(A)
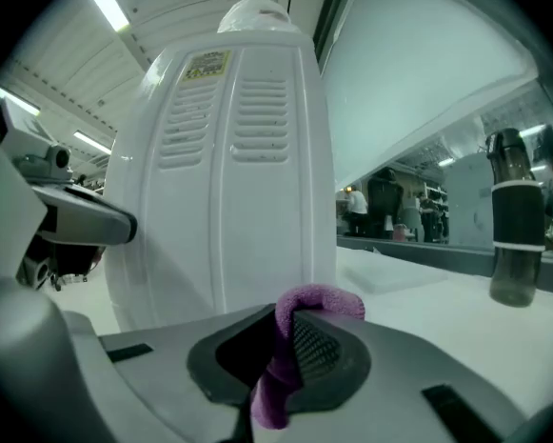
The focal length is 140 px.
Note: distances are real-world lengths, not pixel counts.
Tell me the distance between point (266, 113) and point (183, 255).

15.9 centimetres.

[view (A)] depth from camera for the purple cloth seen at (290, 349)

8.7 centimetres.

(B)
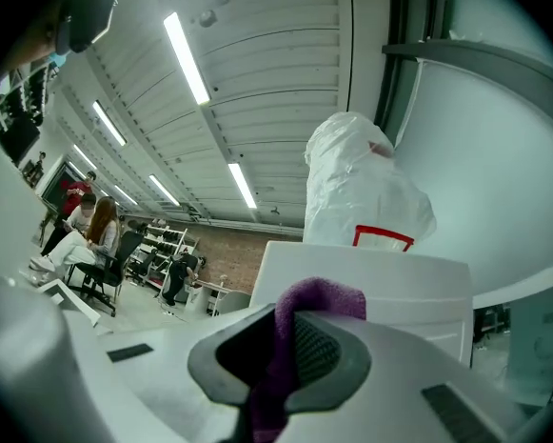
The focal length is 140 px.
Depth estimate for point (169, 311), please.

205.4 centimetres.

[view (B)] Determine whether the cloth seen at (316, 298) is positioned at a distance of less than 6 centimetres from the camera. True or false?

False.

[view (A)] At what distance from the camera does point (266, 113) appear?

13.1 centimetres.

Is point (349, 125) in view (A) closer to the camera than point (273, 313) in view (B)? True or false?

False.

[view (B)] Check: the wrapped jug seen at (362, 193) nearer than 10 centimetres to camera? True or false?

False.

